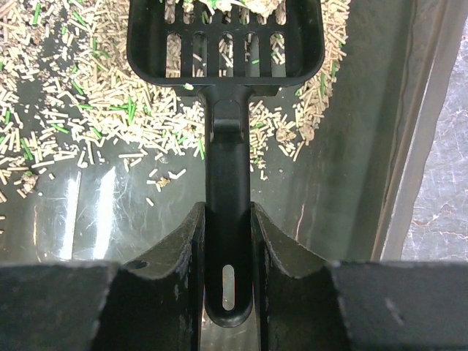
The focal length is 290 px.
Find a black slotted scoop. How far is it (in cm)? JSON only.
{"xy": [224, 95], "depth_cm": 13.9}
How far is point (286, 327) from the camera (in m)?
0.062
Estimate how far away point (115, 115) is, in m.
0.182
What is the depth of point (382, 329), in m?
0.030
